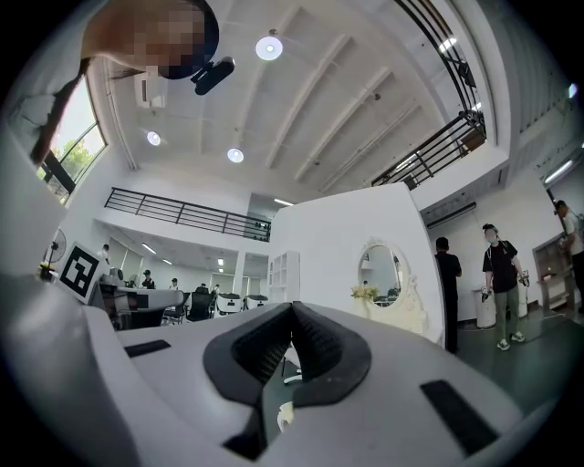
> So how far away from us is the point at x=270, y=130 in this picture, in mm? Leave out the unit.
3945
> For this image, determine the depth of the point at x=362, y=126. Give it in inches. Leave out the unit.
142.6
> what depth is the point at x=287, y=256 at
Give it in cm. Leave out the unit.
243.2
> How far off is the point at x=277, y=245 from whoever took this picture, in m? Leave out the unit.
3.617
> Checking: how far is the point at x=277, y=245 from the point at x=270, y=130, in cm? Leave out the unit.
381.0
